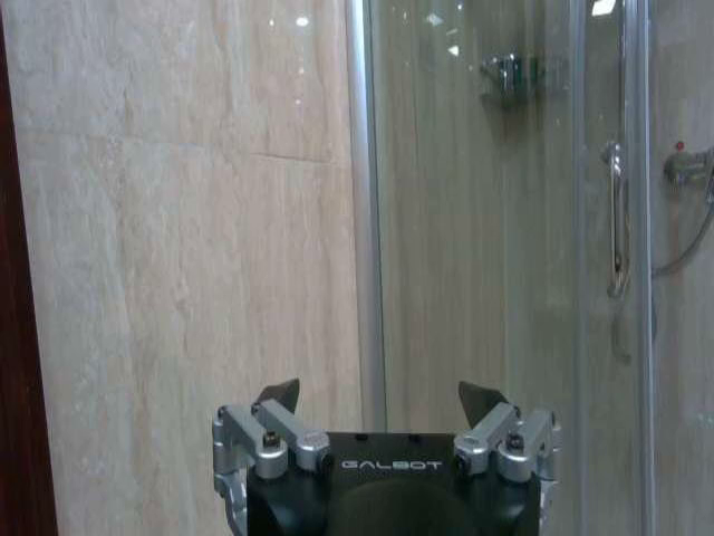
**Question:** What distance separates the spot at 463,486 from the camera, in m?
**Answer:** 0.11 m

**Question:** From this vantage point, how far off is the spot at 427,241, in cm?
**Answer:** 66 cm

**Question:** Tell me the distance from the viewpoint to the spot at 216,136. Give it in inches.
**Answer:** 20 in

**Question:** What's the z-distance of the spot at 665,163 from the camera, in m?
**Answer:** 1.05 m

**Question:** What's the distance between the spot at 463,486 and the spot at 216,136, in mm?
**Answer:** 499 mm

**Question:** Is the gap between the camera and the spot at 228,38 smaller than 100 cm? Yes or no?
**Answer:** Yes

